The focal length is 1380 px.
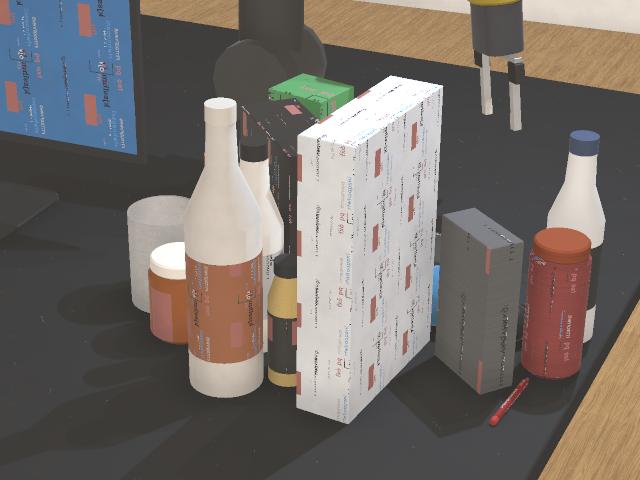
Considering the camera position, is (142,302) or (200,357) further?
(142,302)

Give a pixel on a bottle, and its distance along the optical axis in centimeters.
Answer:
(283, 322), 137.1 centimeters

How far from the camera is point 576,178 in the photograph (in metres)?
1.42

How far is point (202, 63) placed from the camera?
2.30 m

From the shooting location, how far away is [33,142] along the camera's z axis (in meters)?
1.68

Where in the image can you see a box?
(478,299)

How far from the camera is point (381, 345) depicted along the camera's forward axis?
1371 millimetres

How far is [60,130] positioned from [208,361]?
1.412 ft

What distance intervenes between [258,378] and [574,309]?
0.33 metres

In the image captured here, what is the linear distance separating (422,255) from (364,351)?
135 mm

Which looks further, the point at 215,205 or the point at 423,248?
the point at 423,248

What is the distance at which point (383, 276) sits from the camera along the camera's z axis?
4.383 feet

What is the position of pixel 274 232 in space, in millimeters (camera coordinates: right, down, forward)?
(-47, -8, 1409)

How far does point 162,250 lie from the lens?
1468mm

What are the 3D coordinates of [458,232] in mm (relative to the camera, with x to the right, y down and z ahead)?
(138, -7, 1368)

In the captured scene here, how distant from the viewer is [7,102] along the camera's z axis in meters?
1.67

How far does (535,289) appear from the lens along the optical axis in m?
1.38

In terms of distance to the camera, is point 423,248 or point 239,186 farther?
point 423,248

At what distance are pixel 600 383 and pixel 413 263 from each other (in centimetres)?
136.5
